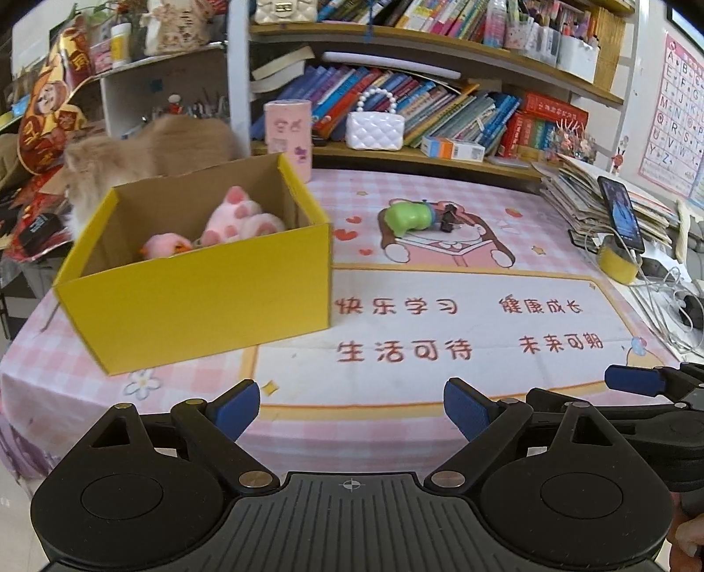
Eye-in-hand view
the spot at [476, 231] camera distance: 50.9 cm
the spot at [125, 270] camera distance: 20.1 cm
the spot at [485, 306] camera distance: 37.1 cm
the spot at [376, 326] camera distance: 33.5 cm
